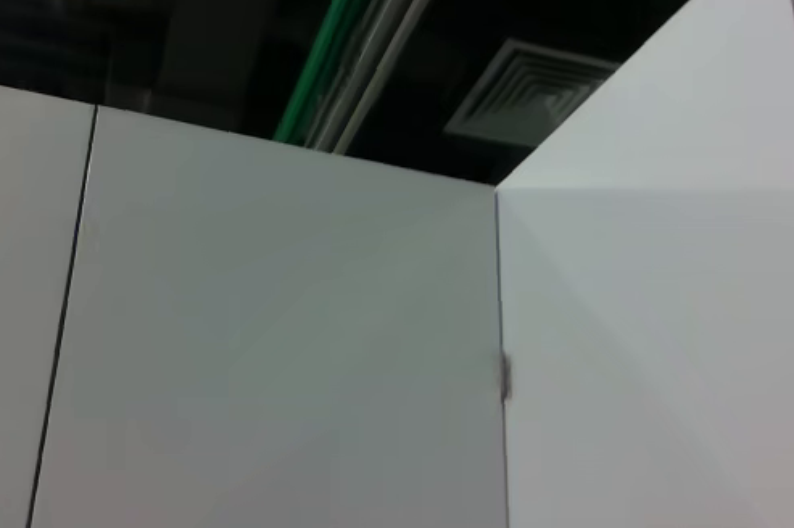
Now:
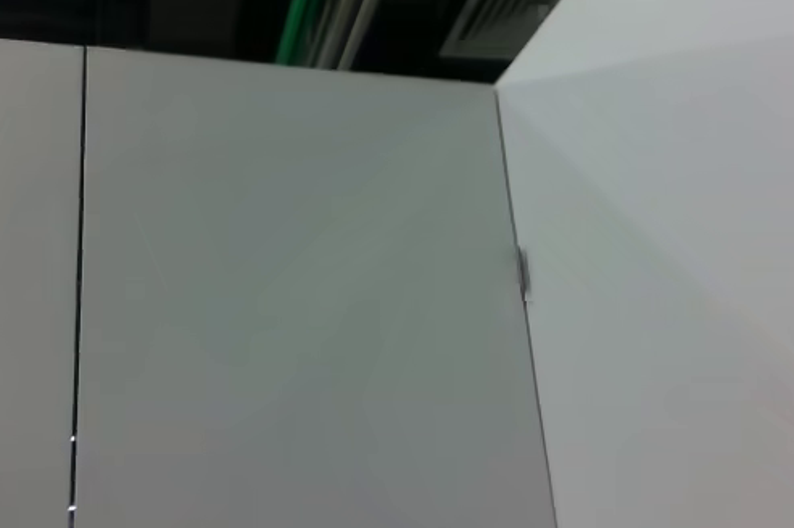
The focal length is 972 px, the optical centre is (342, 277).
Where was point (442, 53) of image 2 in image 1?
[446, 130]
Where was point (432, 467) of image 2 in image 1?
out of view
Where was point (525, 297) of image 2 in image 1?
[505, 401]
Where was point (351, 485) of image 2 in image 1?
out of view
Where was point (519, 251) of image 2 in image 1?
[503, 356]
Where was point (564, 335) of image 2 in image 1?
[539, 448]
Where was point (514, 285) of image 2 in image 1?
[494, 389]
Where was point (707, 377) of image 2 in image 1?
[679, 517]
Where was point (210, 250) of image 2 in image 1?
[194, 322]
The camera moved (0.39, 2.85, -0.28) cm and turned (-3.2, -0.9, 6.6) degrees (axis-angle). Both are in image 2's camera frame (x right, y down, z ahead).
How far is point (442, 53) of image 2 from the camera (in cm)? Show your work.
Match in image 1: (446, 130)
Lens distortion: small
With the camera's turn undone = (446, 130) rotated by (3.2, 0.9, -6.6) degrees = (442, 62)
Parallax in y = 62 - 53 = 9 px, too small to triangulate
Depth by eye ≈ 355.1 cm
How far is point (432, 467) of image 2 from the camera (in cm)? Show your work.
Match in image 1: out of view, so can't triangulate
Depth by eye ≈ 79.4 cm
